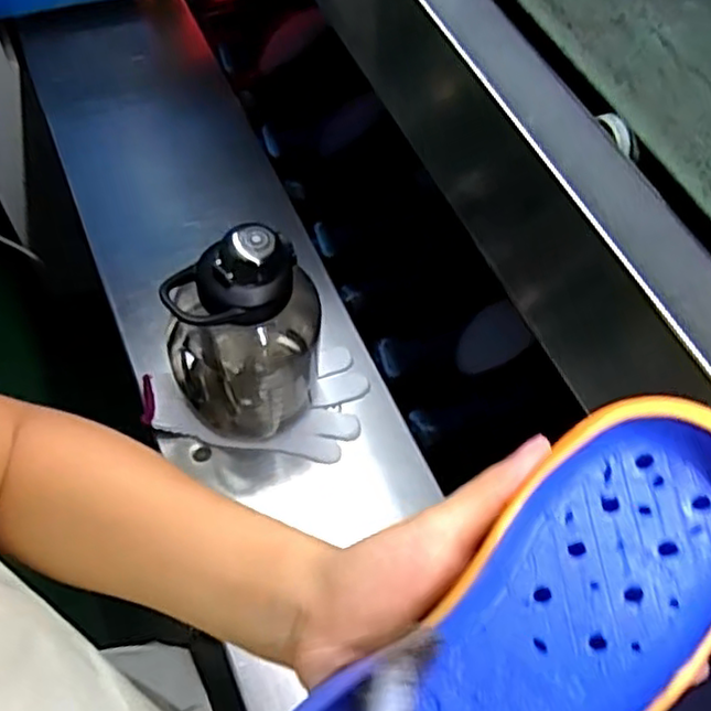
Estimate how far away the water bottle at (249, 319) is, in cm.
64.9
